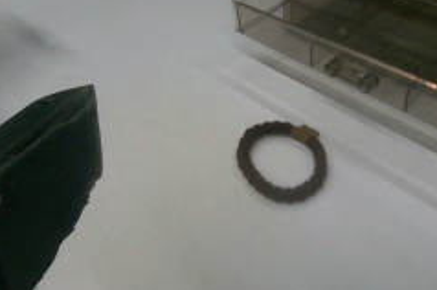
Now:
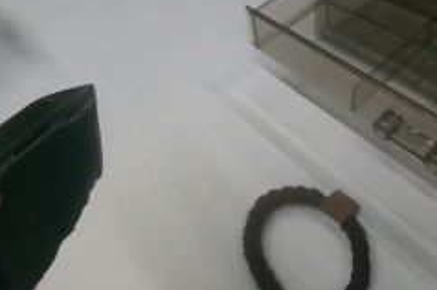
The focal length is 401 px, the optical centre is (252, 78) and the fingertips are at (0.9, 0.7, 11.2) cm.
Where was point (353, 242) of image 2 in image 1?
[315, 152]
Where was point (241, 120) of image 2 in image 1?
[229, 87]
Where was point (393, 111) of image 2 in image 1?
[338, 57]
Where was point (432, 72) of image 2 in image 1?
[368, 43]
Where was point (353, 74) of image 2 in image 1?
[311, 37]
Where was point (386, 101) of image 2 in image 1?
[332, 51]
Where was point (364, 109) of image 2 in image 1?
[319, 63]
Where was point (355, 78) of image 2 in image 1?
[312, 39]
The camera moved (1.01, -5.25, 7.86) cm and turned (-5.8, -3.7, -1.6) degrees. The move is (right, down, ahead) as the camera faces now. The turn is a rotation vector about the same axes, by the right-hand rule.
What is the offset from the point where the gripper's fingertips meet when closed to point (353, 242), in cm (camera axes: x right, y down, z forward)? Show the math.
In image 1: (315, 152)
Lens distortion: small
With the camera's turn undone = (315, 152) rotated by (5.8, 3.7, 1.6) degrees = (339, 113)
Disparity in y = 113 − 242 = -129 px
Pixels from centre = 113 − 78 = 35 px
Depth = (focal length × move down − pixels from centre × move ahead) ÷ disparity = (401 × (-5.25) − 35 × 7.86) ÷ (-129) = (-2105.25 − 275.1) ÷ (-129) = -2380.35 ÷ (-129) = 18.5 cm
Right of the camera = (x − centre x) × depth ÷ focal length = (353 − 252) × 18.5 ÷ 401 = 4.7 cm
Down from the camera = (y − centre y) × depth ÷ focal length = (242 − 78) × 18.5 ÷ 401 = 7.6 cm
Offset = (right, down, depth) − fingertips = (4.7, 7.6, 18.5) − (0.9, 0.7, 11.2) = (3.8, 6.9, 7.3) cm
Would closing now pinch that exact spot? no
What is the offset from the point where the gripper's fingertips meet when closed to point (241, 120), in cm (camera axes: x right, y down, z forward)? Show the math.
In image 1: (229, 87)
Lens distortion: small
With the camera's turn undone = (229, 87) rotated by (5.8, 3.7, 1.6) degrees = (255, 46)
Disparity in y = 46 − 120 = -74 px
Pixels from centre = 46 − 78 = -32 px
Depth = (focal length × move down − pixels from centre × move ahead) ÷ disparity = (401 × (-5.25) − (-32) × 7.86) ÷ (-74) = (-2105.25 − (-251.52)) ÷ (-74) = -1853.73 ÷ (-74) = 25.1 cm
Right of the camera = (x − centre x) × depth ÷ focal length = (241 − 252) × 25.1 ÷ 401 = -0.7 cm
Down from the camera = (y − centre y) × depth ÷ focal length = (120 − 78) × 25.1 ÷ 401 = 2.6 cm
Offset = (right, down, depth) − fingertips = (-0.7, 2.6, 25.1) − (0.9, 0.7, 11.2) = (-1.6, 1.9, 13.9) cm
Would closing now pinch that exact spot? no
